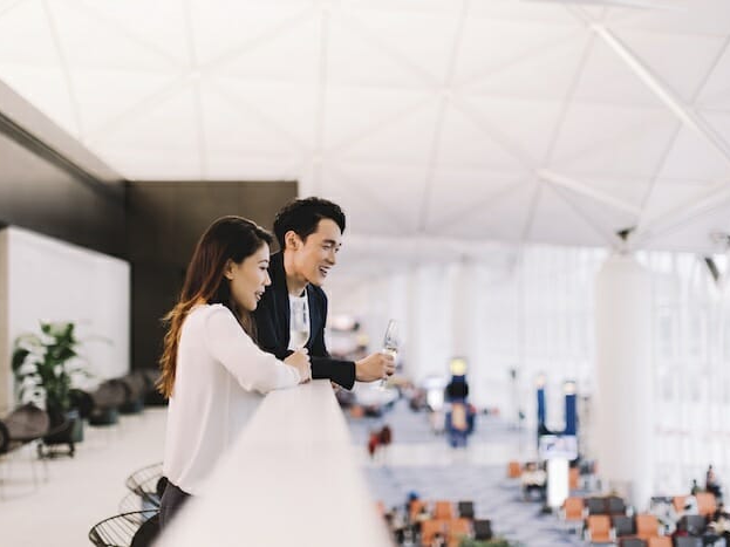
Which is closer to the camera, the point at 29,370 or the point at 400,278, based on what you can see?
the point at 29,370

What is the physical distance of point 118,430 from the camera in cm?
1736

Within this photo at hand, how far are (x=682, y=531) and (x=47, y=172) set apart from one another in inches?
665

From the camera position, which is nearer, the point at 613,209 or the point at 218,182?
the point at 218,182

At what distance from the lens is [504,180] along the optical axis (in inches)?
1030

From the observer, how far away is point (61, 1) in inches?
774

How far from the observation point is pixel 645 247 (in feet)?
90.5

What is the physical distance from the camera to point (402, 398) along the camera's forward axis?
6638 centimetres

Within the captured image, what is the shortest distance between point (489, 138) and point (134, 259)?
33.2ft

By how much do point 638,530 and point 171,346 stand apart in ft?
67.8

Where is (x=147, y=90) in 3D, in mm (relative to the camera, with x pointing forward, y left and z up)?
(22103, 5447, 4569)

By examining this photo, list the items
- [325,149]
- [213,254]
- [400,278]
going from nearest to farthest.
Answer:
[213,254]
[325,149]
[400,278]

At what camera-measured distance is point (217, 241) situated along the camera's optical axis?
3801 millimetres

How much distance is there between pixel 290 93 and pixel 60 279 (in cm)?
767

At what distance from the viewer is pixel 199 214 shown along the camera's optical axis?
788 inches

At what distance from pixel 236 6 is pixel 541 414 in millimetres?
24176

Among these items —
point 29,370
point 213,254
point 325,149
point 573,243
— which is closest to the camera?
point 213,254

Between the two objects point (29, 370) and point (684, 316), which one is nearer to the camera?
point (29, 370)

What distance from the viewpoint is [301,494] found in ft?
6.58

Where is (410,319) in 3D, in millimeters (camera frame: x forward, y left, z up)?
(66953, -3438, -3440)

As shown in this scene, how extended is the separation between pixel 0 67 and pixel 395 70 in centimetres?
942

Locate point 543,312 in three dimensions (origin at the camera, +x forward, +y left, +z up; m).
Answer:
(44.30, -8.84, -1.92)

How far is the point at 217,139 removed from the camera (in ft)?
78.2
